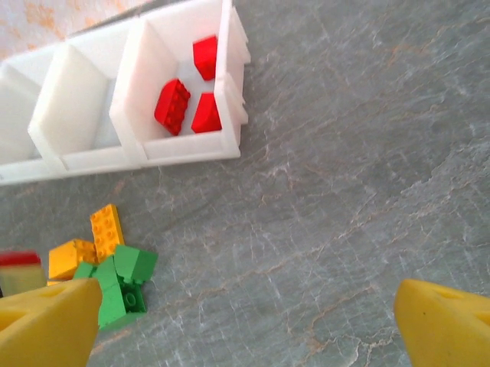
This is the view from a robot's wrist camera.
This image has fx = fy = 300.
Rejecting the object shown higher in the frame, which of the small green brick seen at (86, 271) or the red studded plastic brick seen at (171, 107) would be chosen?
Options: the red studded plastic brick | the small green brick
the small green brick
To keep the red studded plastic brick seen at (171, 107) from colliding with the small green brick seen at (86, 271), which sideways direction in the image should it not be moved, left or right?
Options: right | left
left
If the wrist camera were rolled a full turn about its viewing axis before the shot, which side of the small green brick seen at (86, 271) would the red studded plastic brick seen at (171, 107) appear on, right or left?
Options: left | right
right
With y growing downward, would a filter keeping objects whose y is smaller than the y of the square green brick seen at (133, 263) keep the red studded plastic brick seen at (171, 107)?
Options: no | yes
yes
